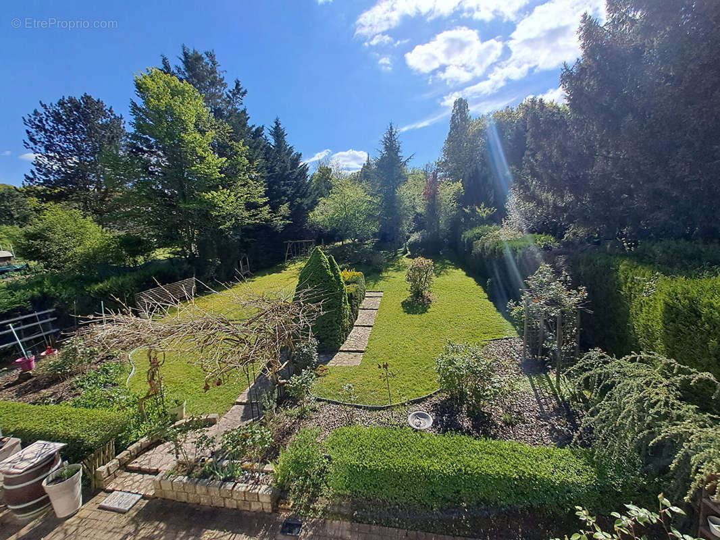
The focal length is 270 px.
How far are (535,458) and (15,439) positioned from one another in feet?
25.0

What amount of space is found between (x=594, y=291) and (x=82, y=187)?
31766 mm

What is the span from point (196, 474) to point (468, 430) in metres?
4.09

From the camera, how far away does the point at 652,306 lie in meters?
4.67

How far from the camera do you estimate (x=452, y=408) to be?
16.6 feet

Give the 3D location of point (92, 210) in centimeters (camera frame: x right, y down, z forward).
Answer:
(-2020, -447, 2059)

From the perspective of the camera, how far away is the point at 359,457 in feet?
11.1

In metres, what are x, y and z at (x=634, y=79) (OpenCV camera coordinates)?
(6.81, -4.73, 6.75)

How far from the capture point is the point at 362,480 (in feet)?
10.8

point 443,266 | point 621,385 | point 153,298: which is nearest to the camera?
point 621,385

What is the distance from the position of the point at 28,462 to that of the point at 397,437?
5.03 metres

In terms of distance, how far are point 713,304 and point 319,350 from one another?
7.42 metres

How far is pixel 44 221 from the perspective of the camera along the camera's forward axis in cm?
1183

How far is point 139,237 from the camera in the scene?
14.9 meters

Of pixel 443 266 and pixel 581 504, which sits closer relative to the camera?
pixel 581 504

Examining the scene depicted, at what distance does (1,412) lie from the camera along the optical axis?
4.72 m

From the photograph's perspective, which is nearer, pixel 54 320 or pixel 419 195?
pixel 54 320

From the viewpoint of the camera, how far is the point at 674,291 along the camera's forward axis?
13.8ft

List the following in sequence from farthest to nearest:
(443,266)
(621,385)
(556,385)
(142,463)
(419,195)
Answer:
(419,195) > (443,266) > (556,385) > (142,463) > (621,385)

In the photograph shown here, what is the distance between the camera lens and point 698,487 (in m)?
2.67

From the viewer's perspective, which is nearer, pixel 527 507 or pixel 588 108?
pixel 527 507

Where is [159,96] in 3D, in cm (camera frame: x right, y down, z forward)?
(-996, -862, 1350)

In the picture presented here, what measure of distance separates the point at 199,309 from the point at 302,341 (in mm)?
2214
